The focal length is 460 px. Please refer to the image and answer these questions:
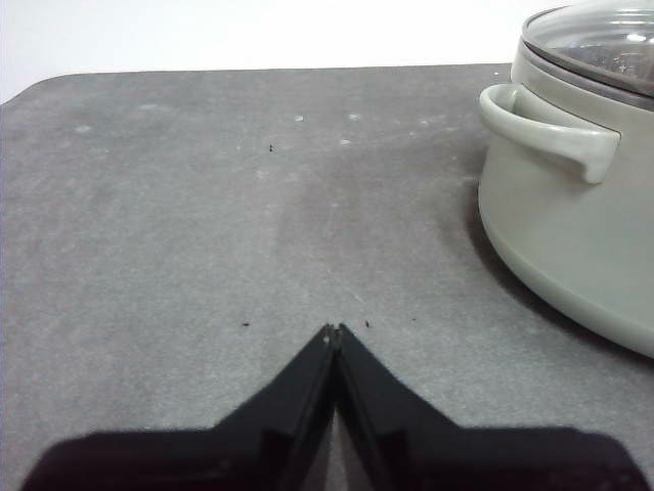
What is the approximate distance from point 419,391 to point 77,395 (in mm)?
172

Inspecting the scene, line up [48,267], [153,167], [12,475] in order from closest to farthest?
[12,475] < [48,267] < [153,167]

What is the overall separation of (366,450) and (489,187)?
0.248 m

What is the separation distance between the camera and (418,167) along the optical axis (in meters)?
0.437

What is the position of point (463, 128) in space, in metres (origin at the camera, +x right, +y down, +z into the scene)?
(0.149, -0.129, 0.509)

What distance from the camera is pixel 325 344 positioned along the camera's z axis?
0.115 metres

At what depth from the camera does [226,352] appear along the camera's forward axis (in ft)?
0.845

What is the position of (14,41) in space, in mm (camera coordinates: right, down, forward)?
(-447, -293, 671)

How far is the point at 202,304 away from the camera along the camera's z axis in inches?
11.39

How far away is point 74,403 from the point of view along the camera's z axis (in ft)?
0.765

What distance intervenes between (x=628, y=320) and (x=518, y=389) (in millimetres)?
62

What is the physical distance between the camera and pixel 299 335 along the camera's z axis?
0.878 ft

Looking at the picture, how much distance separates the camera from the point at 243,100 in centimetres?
59.2

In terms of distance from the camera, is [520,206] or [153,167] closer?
[520,206]

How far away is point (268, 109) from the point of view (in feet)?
1.858

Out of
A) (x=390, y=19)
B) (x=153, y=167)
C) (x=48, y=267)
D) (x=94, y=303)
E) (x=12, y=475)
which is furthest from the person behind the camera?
(x=390, y=19)

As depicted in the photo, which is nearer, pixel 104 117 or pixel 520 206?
pixel 520 206

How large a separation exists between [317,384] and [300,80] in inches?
24.61

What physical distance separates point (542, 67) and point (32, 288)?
0.328 meters

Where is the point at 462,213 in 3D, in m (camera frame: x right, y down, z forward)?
(0.108, -0.026, 0.370)

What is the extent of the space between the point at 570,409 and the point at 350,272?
148mm

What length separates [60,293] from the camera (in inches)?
11.76

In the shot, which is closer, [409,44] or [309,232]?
[309,232]
